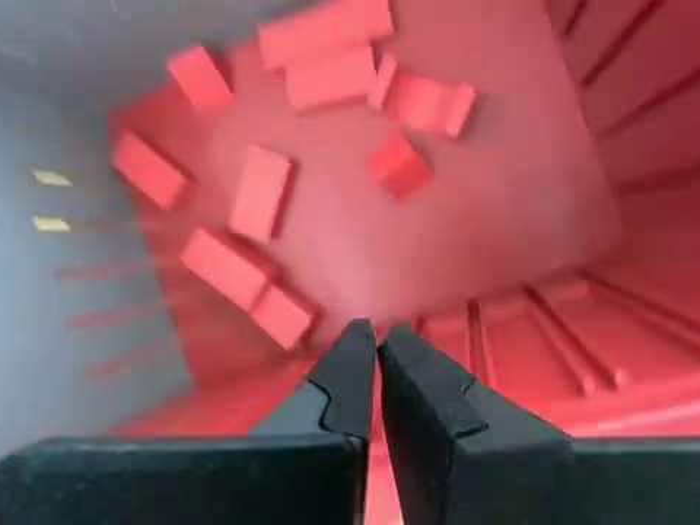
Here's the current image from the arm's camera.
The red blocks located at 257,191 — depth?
27.8 cm.
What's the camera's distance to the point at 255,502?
3.5 cm.
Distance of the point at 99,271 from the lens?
25.8 cm.
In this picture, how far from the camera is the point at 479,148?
26.0 cm.
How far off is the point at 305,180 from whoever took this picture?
28.1 cm.
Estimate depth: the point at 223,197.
29.2 cm.
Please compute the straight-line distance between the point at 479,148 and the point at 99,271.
22.0 cm.
